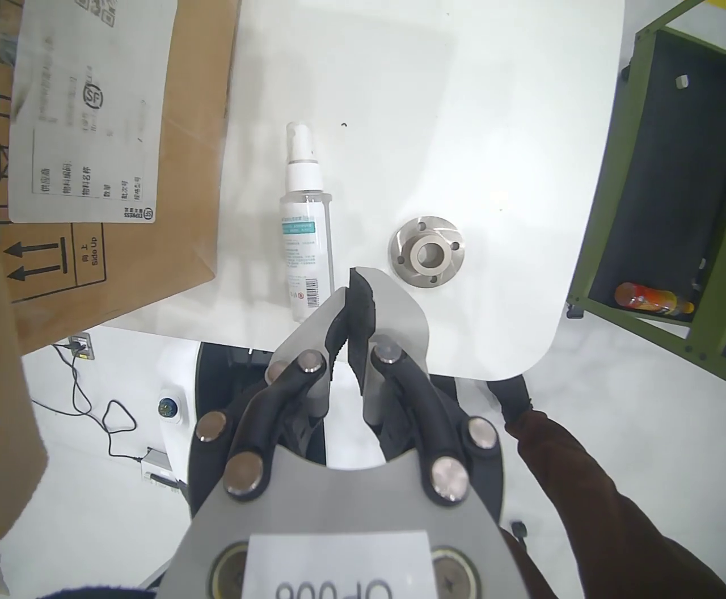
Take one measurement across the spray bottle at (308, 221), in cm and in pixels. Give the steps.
Real span ≈ 3.4 cm
Edge pixels: (281, 223), (330, 220)
Span in pixels = √((330 − 281)² + (223 − 220)²) = 49 px
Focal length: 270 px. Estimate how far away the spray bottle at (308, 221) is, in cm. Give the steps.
Distance from the camera = focal length × real span ÷ span in pixels = 270 × 3.4 ÷ 49 = 18.7 cm
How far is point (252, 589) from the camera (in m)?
0.04
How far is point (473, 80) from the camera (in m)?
0.18
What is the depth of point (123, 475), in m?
1.20
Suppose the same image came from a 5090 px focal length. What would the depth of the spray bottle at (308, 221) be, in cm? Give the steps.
Distance from the camera = focal length × real span ÷ span in pixels = 5090 × 3.4 ÷ 49 = 353.2 cm
